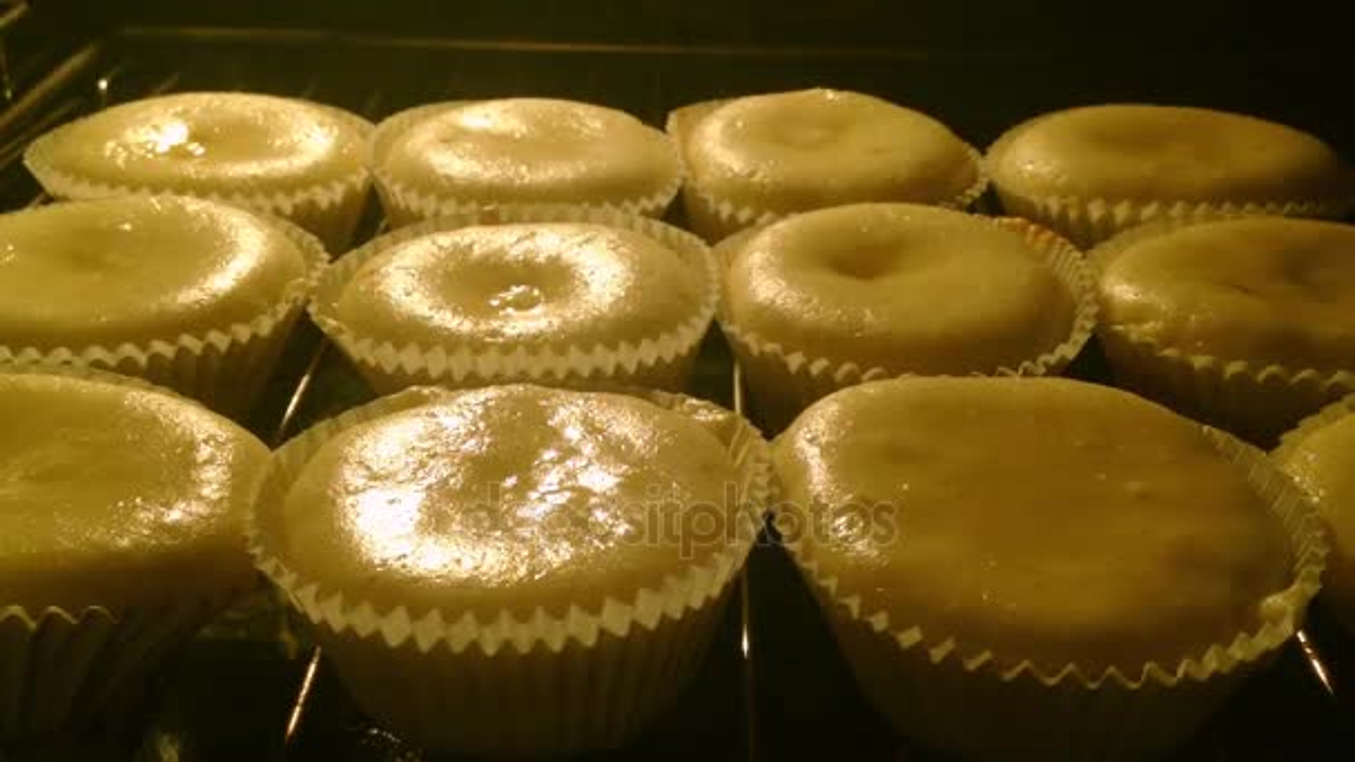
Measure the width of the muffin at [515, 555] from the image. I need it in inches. 2.8 in
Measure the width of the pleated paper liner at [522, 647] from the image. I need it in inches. 2.2 in
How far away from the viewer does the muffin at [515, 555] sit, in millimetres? 298 mm
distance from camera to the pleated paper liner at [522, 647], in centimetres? 29.1 cm
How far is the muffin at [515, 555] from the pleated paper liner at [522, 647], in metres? 0.014 m
